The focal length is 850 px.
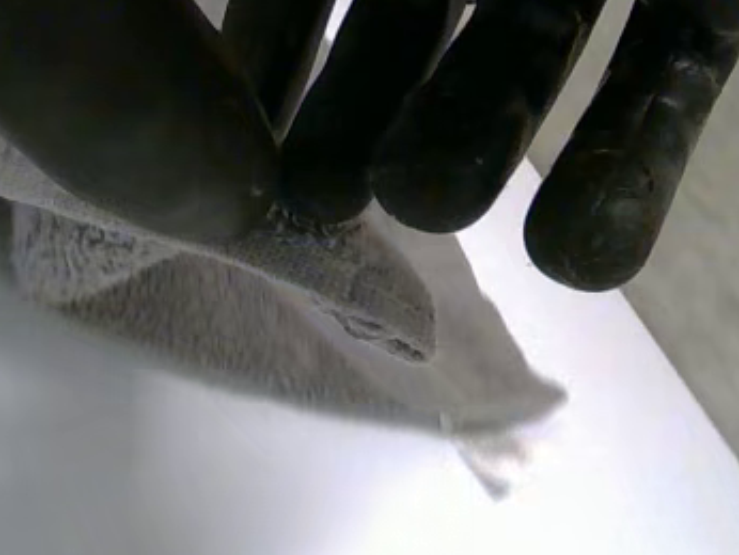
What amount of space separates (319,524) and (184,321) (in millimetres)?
77

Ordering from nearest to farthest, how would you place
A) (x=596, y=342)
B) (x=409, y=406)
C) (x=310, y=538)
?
1. (x=310, y=538)
2. (x=409, y=406)
3. (x=596, y=342)

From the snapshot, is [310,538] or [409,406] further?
[409,406]

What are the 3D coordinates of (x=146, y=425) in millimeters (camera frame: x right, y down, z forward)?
(-63, 42, 236)

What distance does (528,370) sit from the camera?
438 mm

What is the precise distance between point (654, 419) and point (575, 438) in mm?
133

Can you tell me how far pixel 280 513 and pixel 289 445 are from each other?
2.6cm

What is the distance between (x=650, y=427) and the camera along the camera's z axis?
52.4cm

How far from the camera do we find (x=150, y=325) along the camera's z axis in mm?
257

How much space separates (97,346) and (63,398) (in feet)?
0.075

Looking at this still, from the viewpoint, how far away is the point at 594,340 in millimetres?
554

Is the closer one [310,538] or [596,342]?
[310,538]

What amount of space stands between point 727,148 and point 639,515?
0.311 m

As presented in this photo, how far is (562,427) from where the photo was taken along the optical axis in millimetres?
430

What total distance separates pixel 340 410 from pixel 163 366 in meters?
0.074

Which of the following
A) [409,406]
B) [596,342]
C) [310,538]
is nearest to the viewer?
[310,538]

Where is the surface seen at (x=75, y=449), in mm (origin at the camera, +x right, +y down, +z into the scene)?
(-76, 45, 214)

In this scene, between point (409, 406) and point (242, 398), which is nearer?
point (242, 398)

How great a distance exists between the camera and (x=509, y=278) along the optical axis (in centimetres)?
50.7

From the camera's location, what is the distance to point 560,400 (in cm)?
45.1

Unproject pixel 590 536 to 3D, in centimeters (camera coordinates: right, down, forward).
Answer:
(9.9, 11.7, 38.1)

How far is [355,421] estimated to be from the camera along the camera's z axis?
30.5 cm

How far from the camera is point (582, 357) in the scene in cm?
51.7
